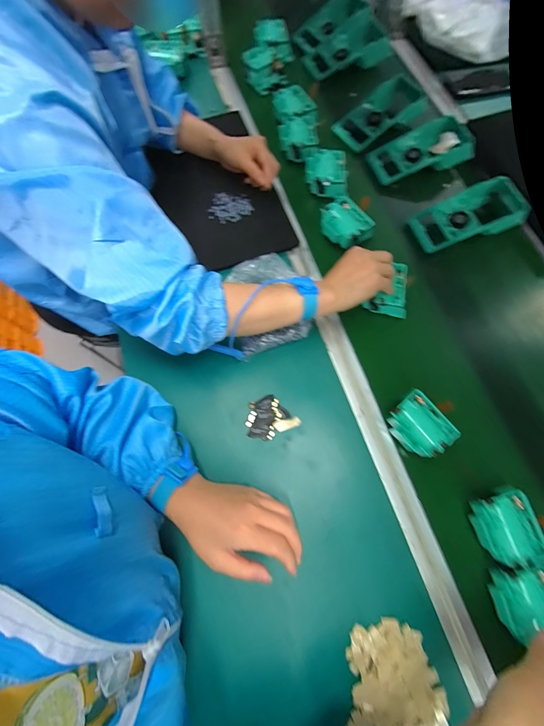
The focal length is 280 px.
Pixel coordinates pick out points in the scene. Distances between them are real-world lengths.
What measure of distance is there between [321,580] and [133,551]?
9.13 inches

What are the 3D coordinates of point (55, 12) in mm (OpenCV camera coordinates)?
(-205, -332, 270)

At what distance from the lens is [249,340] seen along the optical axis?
16.64 inches

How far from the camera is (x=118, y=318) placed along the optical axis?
327mm

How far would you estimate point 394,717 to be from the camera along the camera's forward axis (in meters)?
0.311

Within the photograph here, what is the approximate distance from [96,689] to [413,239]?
68.6cm

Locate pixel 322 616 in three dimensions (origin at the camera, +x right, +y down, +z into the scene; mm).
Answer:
(62, 307, 345)

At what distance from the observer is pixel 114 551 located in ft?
0.777

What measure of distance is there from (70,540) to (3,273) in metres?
0.444

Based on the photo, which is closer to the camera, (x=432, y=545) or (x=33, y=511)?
(x=33, y=511)

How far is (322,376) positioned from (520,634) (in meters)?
0.356

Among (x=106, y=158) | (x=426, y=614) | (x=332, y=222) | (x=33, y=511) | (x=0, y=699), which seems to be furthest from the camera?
(x=332, y=222)

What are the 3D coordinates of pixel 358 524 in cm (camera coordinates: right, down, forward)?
(11.0, 20.5, 36.2)

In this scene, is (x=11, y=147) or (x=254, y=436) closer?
(x=11, y=147)

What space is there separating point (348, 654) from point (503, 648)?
17.4cm

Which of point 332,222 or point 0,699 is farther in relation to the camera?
point 332,222

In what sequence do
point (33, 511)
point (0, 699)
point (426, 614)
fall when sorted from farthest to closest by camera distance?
1. point (426, 614)
2. point (33, 511)
3. point (0, 699)

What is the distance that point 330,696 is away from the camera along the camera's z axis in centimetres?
32.3

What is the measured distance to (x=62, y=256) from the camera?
0.991 feet

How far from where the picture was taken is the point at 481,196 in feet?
1.716

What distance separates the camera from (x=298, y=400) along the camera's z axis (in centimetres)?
41.2

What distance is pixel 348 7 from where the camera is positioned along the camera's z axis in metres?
0.701

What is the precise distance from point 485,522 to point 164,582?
369 mm
